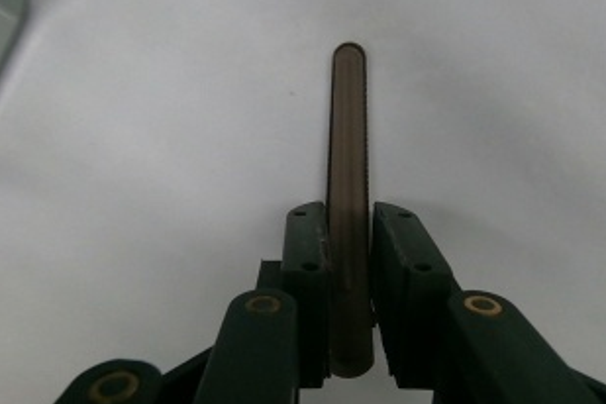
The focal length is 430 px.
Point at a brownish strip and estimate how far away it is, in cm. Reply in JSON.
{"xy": [350, 316], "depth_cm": 8.7}
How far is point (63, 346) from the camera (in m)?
0.118
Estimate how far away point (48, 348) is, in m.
0.119
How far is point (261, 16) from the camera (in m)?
0.104
